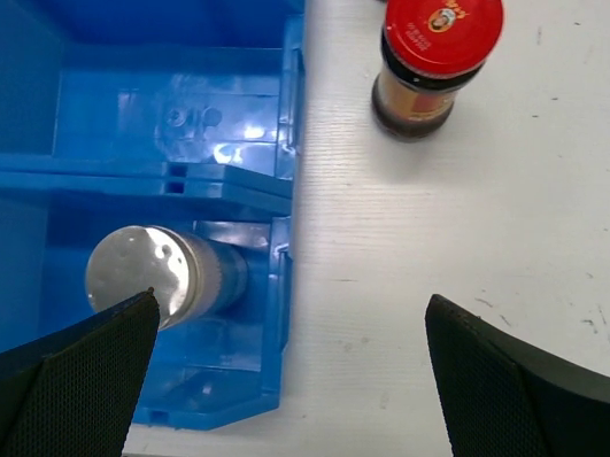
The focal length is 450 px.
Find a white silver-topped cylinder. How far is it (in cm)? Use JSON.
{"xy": [198, 276], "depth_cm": 24.4}
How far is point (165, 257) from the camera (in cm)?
23.3
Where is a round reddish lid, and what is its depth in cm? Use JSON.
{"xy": [442, 15], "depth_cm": 24.9}
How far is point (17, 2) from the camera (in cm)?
34.0
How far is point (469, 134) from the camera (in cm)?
37.8
